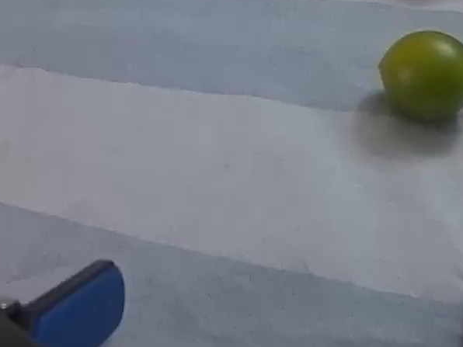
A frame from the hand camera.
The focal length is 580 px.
Operator: Would the lone green tomato @ <431, 74> be narrow enough to fit between fingers spread 0.02 meters apart?
Robot: no
Operator: Does the lone green tomato @ <431, 74> need to be pushed right or left to be horizontally centred in the photo?
Robot: left
